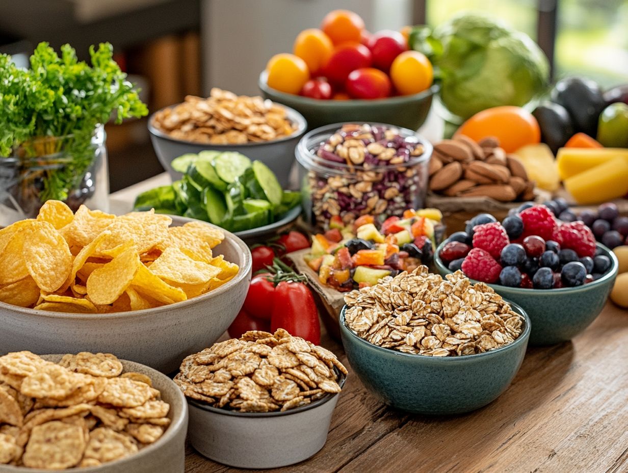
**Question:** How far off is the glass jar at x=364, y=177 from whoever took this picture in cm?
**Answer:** 112.1 cm

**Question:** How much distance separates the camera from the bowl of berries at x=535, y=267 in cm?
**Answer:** 100.8 cm

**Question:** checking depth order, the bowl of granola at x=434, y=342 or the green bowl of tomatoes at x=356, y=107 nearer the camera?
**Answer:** the bowl of granola

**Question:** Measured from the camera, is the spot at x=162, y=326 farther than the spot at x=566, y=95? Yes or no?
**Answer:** no

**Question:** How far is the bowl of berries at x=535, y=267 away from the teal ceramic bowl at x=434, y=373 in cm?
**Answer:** 16.4 cm

